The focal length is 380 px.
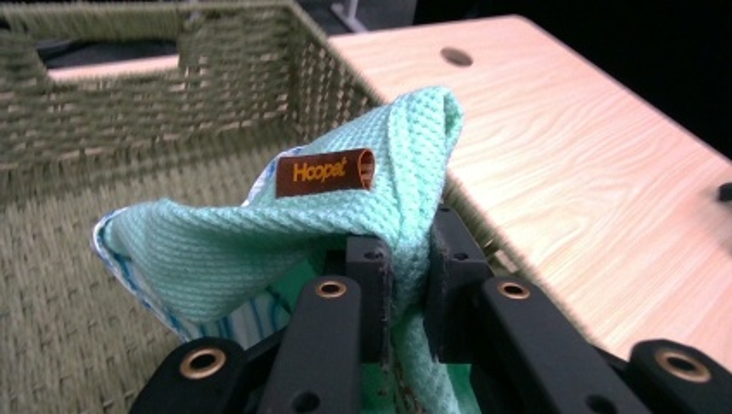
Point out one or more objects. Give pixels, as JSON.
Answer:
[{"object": "cloth", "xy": [283, 233]}]

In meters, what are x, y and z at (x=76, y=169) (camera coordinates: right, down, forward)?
(-0.222, -0.029, 0.286)

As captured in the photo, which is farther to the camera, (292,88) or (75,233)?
(292,88)

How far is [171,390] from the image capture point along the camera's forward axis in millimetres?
52

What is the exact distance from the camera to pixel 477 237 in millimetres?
191

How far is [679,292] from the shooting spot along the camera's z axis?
0.35 meters

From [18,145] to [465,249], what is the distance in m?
0.33

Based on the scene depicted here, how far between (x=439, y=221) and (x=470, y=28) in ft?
2.00

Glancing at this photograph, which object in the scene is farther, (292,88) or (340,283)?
(292,88)

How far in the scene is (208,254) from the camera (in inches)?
4.56

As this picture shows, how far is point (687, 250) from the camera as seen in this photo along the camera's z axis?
38.9 cm

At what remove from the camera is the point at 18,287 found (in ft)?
0.75

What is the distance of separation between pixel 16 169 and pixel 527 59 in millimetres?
630

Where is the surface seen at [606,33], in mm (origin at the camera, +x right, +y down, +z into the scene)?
(628, -454, 969)

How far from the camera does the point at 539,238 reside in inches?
13.85

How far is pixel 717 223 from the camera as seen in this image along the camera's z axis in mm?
430

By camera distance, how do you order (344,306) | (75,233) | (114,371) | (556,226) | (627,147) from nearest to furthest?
1. (344,306)
2. (114,371)
3. (75,233)
4. (556,226)
5. (627,147)

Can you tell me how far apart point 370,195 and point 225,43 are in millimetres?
248
